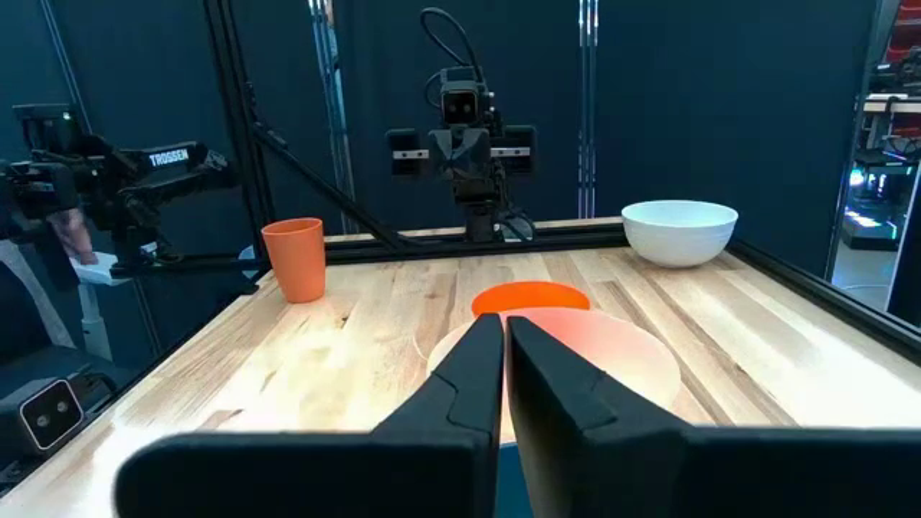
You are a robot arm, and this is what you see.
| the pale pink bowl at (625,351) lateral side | Right. |
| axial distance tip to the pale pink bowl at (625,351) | 21.2 cm. |
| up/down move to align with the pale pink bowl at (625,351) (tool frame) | 13.4 cm down. |
